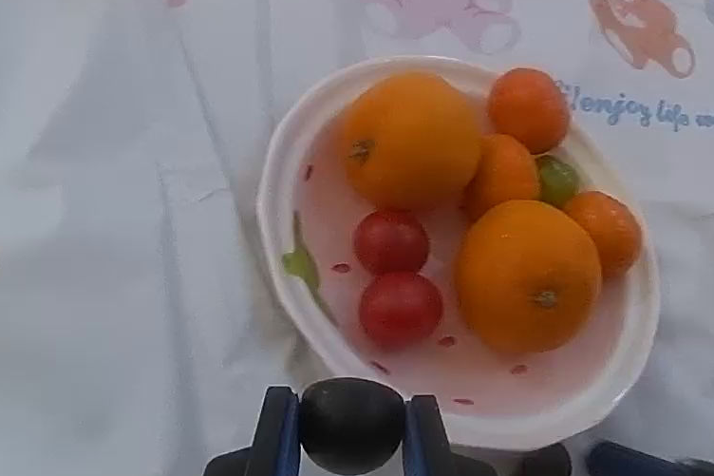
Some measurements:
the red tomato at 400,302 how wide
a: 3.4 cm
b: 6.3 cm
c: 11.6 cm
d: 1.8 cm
a
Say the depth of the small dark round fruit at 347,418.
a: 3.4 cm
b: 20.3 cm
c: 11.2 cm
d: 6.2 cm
c
